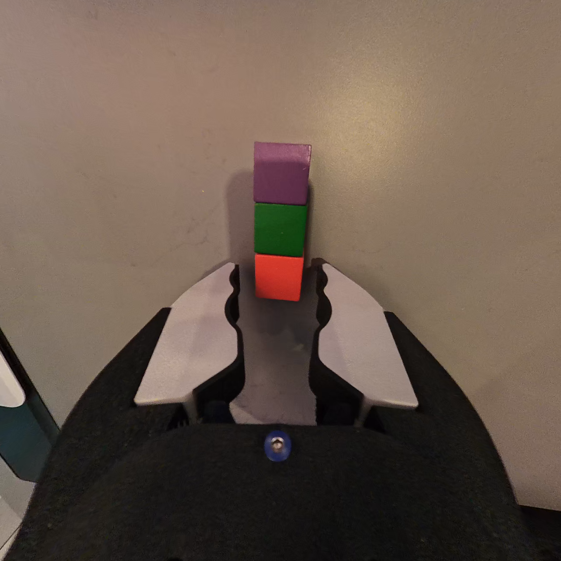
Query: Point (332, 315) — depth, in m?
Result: ~0.090 metres
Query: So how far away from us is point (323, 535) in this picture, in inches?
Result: ~1.5 inches
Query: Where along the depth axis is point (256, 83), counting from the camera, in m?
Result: ~0.113 metres
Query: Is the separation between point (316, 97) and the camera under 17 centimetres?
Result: yes
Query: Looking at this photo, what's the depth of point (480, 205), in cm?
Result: ~12.3 centimetres
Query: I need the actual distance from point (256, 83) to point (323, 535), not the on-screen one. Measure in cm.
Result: ~15.7 centimetres
